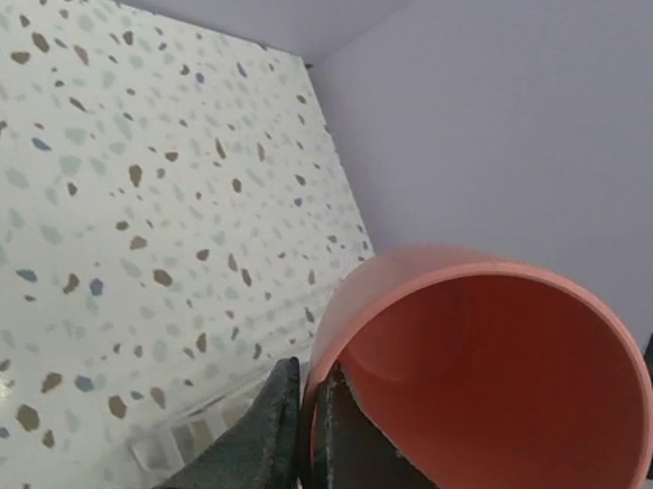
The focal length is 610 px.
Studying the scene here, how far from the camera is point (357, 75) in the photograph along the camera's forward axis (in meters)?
0.94

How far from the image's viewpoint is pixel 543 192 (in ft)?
2.62

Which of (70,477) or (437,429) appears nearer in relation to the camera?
(437,429)

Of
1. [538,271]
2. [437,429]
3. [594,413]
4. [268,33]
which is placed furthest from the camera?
[268,33]

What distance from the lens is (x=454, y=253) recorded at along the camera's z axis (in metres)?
0.14

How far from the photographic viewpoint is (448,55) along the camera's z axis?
0.86 meters

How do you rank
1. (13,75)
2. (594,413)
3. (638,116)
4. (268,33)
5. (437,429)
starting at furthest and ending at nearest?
(268,33), (638,116), (13,75), (437,429), (594,413)

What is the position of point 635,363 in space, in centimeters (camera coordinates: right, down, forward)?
(6.6, 2.5, 12.6)

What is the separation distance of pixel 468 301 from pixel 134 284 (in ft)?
1.31

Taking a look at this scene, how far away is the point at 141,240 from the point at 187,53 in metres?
0.27

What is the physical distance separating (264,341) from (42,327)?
240mm

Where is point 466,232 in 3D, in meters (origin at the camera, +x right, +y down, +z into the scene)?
(0.199, -0.016, 0.856)

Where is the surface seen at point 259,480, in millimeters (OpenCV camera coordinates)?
(-9, 30, 77)

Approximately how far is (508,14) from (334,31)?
0.807ft

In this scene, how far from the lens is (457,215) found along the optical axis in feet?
2.83

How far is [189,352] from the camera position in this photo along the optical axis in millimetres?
556

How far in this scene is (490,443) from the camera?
0.557 feet

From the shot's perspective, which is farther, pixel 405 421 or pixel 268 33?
pixel 268 33

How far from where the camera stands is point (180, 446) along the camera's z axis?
20.05 inches

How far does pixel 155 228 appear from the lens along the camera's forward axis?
0.58 metres

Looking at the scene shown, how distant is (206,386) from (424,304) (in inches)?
15.66

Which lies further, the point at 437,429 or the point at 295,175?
the point at 295,175

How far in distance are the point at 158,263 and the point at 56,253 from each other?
0.323 feet
